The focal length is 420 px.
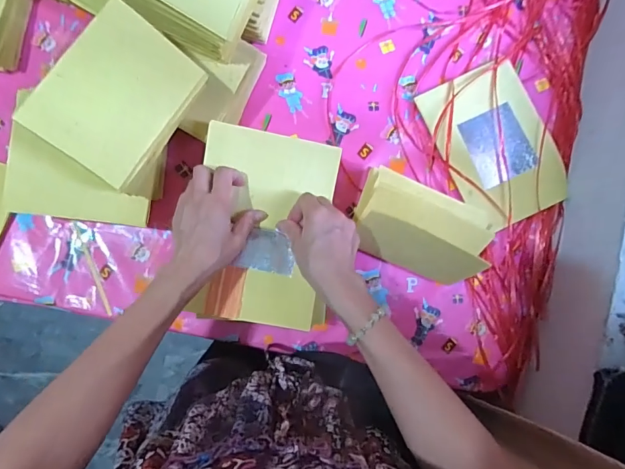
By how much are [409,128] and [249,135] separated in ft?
0.834

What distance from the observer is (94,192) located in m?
0.513

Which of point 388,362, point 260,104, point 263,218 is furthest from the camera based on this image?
point 260,104

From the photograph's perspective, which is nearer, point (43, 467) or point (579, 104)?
point (43, 467)

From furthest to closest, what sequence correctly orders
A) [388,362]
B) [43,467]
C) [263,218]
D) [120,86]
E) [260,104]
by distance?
[260,104], [263,218], [120,86], [388,362], [43,467]

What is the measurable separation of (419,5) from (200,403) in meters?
0.632

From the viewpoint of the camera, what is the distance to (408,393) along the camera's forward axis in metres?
0.371

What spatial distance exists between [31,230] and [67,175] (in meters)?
0.117

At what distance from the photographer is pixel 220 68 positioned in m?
0.531

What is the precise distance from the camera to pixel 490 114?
63.9cm

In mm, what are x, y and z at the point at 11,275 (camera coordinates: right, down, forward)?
(-398, 54, 555)

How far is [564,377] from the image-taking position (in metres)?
0.556

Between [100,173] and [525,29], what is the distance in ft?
2.136

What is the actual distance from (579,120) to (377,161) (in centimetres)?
32.7

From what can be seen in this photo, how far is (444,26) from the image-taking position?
0.642 m

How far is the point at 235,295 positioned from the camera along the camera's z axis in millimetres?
503

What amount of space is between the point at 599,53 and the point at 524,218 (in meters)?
0.289

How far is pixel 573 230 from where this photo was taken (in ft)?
2.011

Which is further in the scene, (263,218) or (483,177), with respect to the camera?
(483,177)

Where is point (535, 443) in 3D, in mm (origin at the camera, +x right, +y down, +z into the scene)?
(259, 243, 488)

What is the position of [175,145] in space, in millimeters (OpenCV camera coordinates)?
(-191, -125, 587)

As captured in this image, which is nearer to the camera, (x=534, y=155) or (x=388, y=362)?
(x=388, y=362)

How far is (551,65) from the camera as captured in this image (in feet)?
2.152
